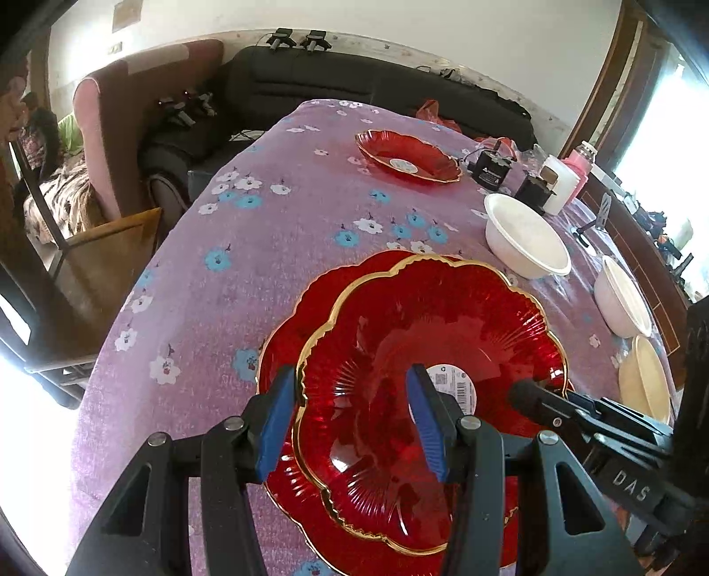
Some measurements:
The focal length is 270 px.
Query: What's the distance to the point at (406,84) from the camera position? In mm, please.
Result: ~1071 mm
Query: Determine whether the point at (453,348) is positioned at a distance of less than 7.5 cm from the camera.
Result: no
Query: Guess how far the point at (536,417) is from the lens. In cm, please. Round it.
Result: ~11 cm
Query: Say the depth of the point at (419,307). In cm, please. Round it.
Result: ~16 cm
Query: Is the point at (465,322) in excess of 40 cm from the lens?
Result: no
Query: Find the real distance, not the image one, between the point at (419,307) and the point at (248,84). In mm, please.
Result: ~1544 mm
